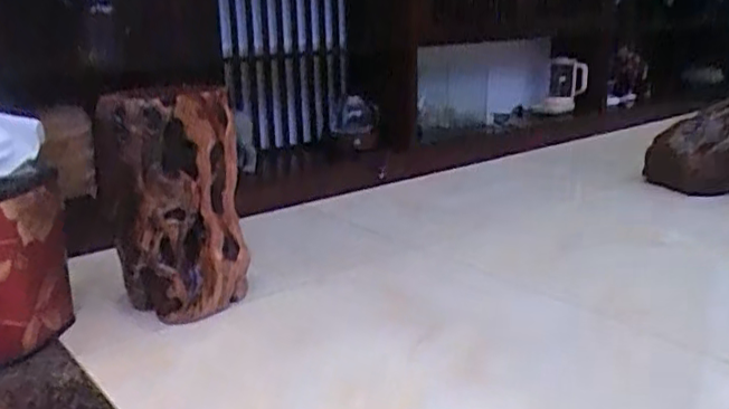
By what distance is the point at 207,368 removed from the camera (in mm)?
1269

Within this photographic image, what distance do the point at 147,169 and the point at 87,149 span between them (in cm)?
65.2

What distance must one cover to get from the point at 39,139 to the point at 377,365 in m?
0.724

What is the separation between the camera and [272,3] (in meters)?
2.421

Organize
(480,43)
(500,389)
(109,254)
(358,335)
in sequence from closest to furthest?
(500,389) < (358,335) < (109,254) < (480,43)

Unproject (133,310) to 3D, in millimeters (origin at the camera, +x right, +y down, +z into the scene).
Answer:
(-460, 210, 1373)

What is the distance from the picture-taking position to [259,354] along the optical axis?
1.255 meters

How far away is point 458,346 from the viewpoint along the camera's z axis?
3.816ft

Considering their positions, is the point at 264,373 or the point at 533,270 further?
the point at 533,270

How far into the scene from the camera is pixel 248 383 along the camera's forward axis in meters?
1.234

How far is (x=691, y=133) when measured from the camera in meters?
1.854

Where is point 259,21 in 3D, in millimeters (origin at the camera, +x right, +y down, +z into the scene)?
(-359, -628, 2371)

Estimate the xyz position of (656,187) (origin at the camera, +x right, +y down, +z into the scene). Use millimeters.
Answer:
(877, -52, 2069)

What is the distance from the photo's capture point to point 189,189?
4.265 feet

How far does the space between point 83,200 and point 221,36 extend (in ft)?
2.650

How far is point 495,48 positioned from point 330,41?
0.650 metres

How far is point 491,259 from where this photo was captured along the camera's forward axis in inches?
62.14

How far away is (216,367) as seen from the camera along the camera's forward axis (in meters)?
1.263

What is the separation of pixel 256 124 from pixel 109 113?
1305mm

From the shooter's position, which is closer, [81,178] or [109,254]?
[109,254]

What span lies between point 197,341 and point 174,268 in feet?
0.469

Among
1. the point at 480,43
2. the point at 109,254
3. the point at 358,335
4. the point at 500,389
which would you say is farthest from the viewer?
the point at 480,43

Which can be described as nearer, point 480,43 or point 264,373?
point 264,373
